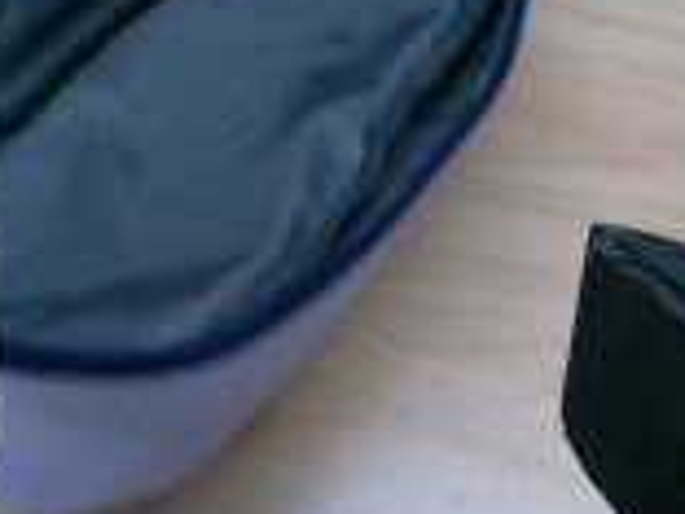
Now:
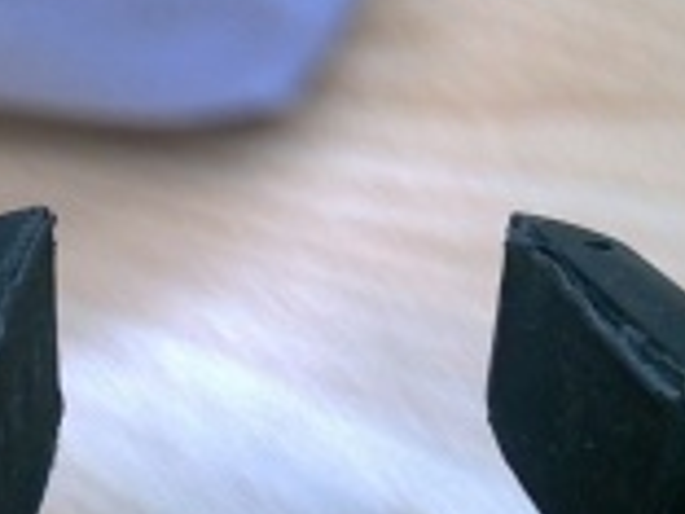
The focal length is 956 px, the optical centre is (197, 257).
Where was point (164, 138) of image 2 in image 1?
out of view
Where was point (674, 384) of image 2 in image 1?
on the gripper
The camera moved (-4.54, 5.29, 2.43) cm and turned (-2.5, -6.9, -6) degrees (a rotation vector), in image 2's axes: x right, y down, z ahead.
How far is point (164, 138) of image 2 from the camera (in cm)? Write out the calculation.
Same point in image 1: out of view, so can't triangulate
Estimated depth ≈ 16.4 cm
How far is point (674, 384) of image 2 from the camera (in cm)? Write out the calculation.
Same point in image 1: it moves with the camera, so can't triangulate
Estimated depth ≈ 7.2 cm
